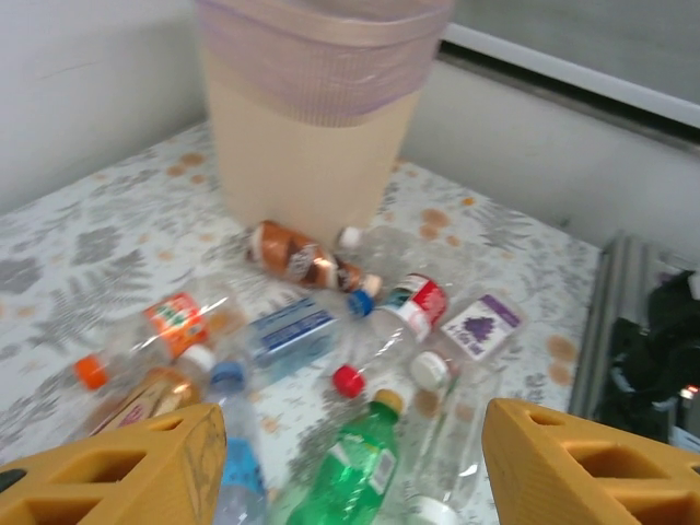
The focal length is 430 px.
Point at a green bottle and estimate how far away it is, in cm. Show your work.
Pixel: (358, 467)
Endpoints: (328, 450), (387, 485)
Apparent span = sqrt((387 - 328)^2 + (485 - 450)^2) = 69 px
Physical span ≈ 5.4 cm
Depth = focal length * physical span / apparent span = 430 * 5.4 / 69 = 33.7 cm
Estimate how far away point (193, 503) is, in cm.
7.7
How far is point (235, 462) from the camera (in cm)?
31.7
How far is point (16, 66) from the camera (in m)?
0.53
